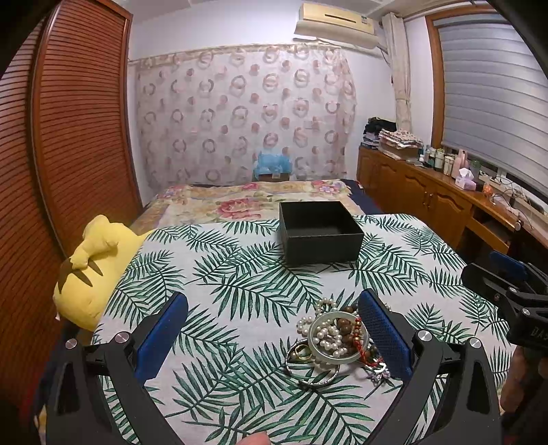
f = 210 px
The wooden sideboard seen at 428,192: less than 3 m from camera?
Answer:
Yes.
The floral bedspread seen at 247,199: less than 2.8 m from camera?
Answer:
Yes.
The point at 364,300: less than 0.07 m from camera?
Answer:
No.
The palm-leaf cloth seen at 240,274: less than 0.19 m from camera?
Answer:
No.
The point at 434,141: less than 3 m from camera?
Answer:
Yes.
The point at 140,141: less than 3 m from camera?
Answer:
Yes.
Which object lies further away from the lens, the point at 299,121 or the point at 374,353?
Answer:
point at 299,121
